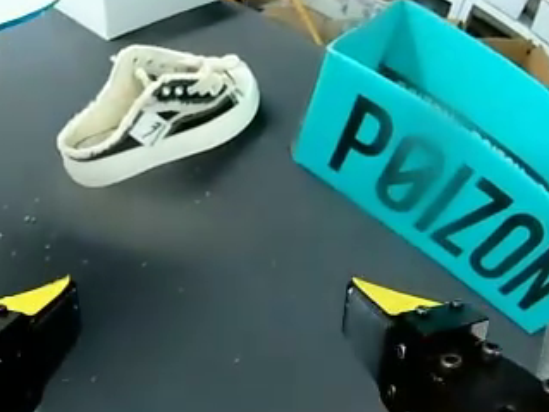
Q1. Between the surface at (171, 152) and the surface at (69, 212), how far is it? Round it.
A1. 0.13 m

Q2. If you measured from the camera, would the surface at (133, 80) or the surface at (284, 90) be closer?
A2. the surface at (133, 80)

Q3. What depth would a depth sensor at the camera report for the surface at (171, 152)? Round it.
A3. 0.39 m

